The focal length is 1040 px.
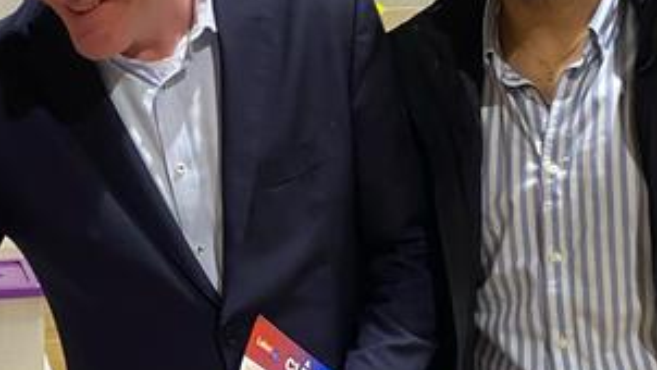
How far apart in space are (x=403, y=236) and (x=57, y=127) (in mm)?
416

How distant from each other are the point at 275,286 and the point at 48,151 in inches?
11.2

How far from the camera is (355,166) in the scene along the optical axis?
1.18 metres

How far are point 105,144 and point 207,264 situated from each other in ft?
0.56

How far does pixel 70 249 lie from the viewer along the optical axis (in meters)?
1.12

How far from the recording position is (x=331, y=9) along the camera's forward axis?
46.3 inches

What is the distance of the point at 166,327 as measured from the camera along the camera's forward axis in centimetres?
112

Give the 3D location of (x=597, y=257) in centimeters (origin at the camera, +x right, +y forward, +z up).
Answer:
(32, 135, -9)

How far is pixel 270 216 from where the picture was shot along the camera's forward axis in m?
1.12

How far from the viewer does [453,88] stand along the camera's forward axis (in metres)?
1.33

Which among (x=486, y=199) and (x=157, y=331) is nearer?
(x=157, y=331)

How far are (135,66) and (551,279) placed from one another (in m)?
0.59

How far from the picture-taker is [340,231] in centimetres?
117

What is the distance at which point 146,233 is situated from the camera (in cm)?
110

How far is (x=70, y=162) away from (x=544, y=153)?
594 mm

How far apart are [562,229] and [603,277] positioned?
8 cm

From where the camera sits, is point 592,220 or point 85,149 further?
point 592,220

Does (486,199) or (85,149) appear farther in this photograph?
(486,199)

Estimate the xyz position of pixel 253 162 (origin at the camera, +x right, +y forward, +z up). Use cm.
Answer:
(-8, 111, 2)

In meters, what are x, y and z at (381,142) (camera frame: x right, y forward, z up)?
(0.06, 1.19, 0.05)

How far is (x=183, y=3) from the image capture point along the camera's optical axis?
113 centimetres
